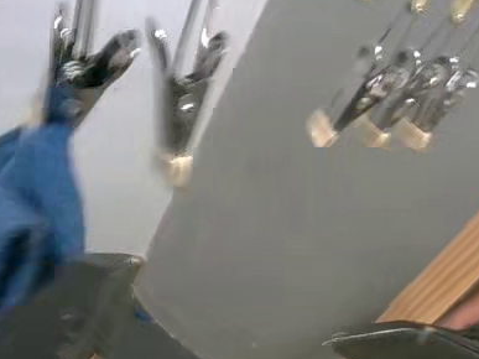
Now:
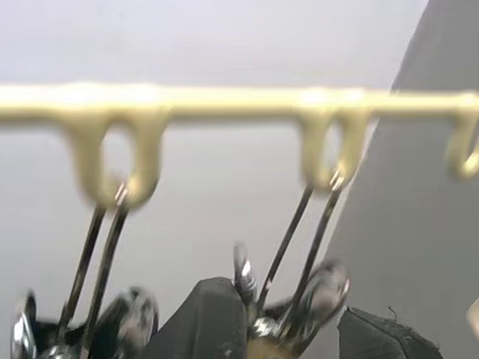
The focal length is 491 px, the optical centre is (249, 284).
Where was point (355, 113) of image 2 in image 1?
out of view
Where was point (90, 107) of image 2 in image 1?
out of view
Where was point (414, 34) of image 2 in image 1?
out of view
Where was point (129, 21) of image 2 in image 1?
out of view
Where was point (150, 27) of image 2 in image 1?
out of view
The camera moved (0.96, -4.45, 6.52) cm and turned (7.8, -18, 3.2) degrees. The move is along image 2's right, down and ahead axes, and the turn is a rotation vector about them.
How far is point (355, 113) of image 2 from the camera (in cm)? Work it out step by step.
In image 1: out of view, so can't triangulate
Estimated depth ~ 11.1 cm
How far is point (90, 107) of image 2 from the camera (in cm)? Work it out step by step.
In image 1: out of view, so can't triangulate
Estimated depth ~ 8.2 cm
